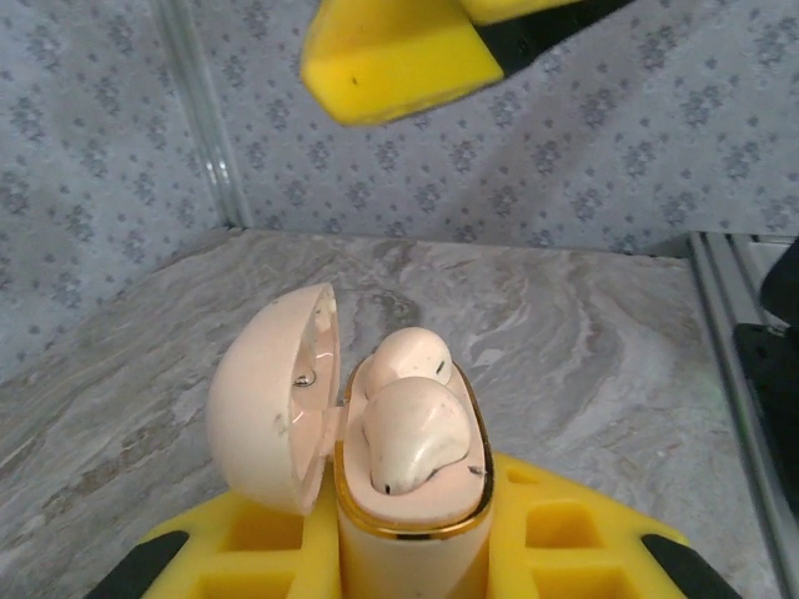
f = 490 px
What width must the gripper clear to close on the earbud near (417,429) in inches?
0.6 in
How long would a straight line from the smooth cream charging case near (415,543) to the earbud near (417,429) be in inches?
0.5 in
Distance of the earbud near (417,429) from the lens?
A) 2.5 in B) 3.6 in C) 5.2 in
A)
I'd like the distance from the camera to the smooth cream charging case near (415,543).
A) 0.7 in B) 1.3 in C) 0.4 in D) 2.2 in
D)
